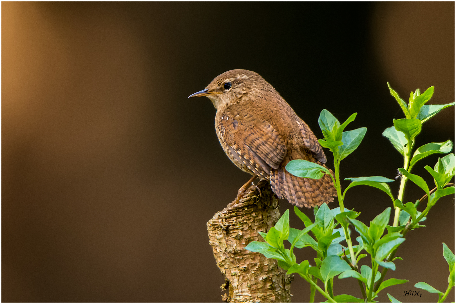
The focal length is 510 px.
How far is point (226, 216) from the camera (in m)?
0.223
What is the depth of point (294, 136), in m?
0.246
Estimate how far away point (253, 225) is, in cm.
22.4
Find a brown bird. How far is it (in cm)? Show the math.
Location: (266, 136)
Opposite edges: (217, 76), (321, 203)
Apparent size = sqrt((321 - 217)^2 + (203 - 76)^2) = 164 px
Physical size: about 8.2 cm
Depth = focal length * physical size / apparent size = 510 * 8.2 / 164 = 25.5 cm
